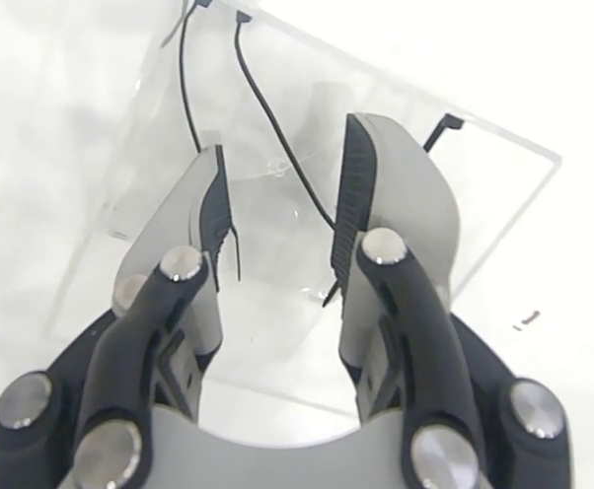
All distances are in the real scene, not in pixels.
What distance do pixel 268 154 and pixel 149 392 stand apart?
81 millimetres

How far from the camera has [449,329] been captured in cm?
7.9

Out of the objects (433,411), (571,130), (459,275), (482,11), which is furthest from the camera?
(459,275)

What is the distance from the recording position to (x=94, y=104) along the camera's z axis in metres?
0.118

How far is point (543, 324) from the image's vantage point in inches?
7.62

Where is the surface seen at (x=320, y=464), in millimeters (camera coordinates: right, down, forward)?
(3, 27, 66)

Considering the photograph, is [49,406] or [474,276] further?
[474,276]

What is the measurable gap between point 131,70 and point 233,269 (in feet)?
0.248

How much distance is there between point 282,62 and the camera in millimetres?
118

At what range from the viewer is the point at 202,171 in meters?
0.107

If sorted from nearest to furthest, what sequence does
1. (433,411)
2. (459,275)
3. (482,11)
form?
(433,411)
(482,11)
(459,275)

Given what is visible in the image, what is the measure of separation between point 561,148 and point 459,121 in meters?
0.039

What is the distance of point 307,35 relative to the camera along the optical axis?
114 millimetres

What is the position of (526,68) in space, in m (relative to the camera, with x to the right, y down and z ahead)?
(0.070, -0.054, 0.127)

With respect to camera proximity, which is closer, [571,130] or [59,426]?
[59,426]

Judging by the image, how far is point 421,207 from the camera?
0.094m

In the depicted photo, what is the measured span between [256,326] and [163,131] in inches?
3.29

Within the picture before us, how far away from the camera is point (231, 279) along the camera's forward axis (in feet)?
0.529

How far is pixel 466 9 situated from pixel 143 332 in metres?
0.116

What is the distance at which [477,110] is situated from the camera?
134 millimetres

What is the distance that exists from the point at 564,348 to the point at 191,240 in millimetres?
178

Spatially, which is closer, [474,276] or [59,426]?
[59,426]

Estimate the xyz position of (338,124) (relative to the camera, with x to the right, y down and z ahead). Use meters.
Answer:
(0.013, -0.038, 0.131)
